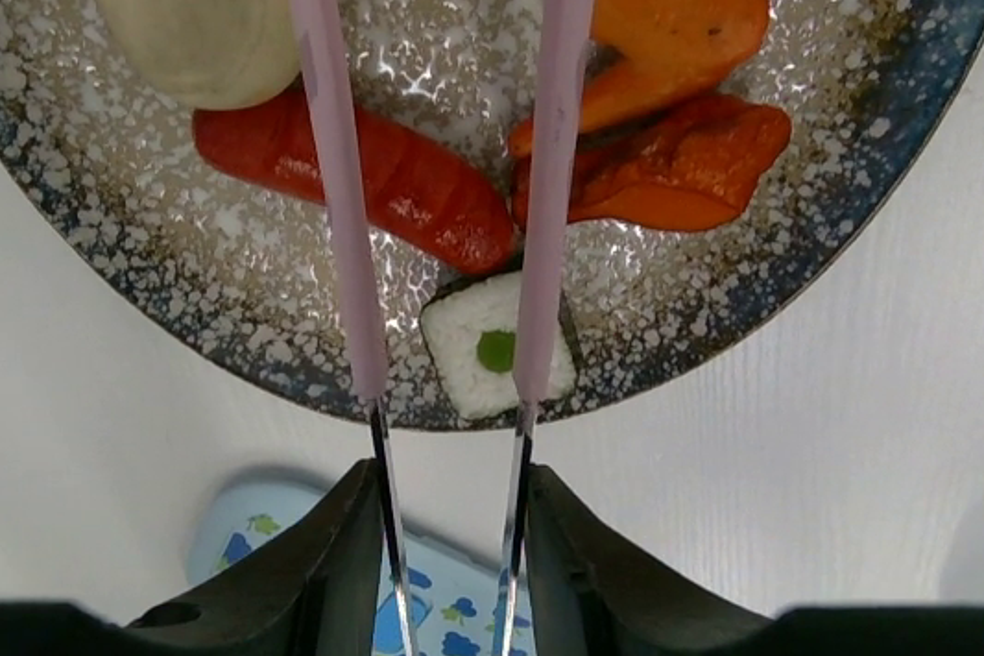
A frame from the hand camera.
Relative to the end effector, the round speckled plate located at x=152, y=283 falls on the left.
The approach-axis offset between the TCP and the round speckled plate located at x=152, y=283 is nine centimetres.
